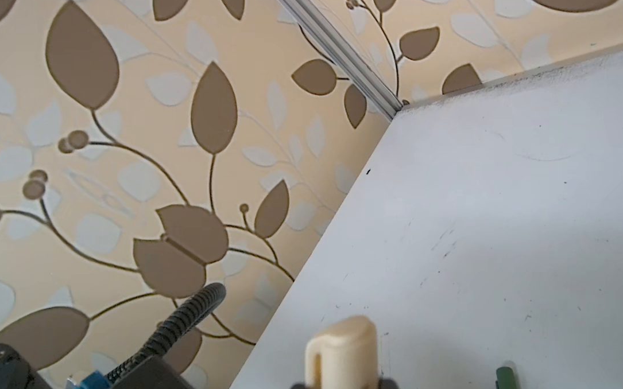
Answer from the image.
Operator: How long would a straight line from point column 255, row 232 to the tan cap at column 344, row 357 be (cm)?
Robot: 67.7 cm or so.
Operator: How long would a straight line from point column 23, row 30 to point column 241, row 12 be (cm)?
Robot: 33.4 cm or so.
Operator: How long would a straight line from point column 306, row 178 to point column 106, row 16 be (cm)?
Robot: 42.7 cm or so.
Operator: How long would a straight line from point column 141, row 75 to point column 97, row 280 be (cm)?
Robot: 32.1 cm or so.
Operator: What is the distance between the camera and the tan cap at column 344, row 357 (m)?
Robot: Maybe 0.083 m.
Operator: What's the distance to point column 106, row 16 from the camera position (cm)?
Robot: Close to 64.2 cm.
